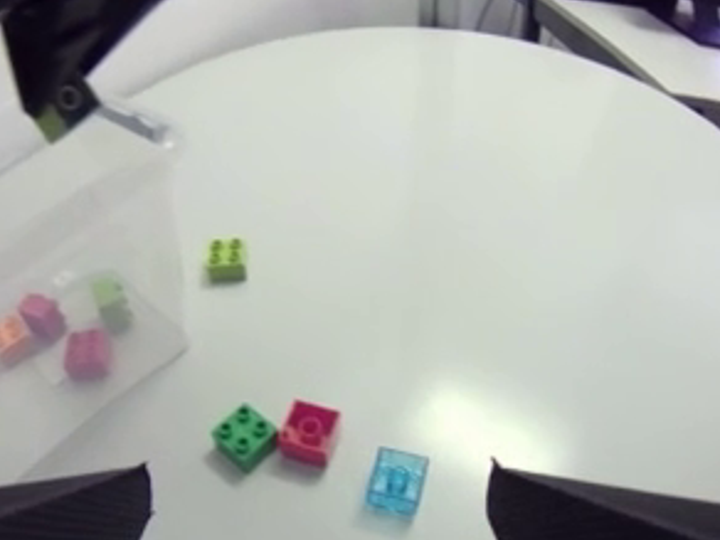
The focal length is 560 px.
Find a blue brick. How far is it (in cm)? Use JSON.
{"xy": [398, 486], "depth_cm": 32.2}
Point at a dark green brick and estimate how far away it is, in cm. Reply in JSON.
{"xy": [247, 435], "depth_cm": 34.9}
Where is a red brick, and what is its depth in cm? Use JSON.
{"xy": [309, 435], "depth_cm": 34.5}
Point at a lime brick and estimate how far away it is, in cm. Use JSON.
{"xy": [228, 255], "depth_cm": 45.4}
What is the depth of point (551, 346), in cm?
40.6
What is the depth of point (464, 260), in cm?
46.9
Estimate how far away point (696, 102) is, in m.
0.73
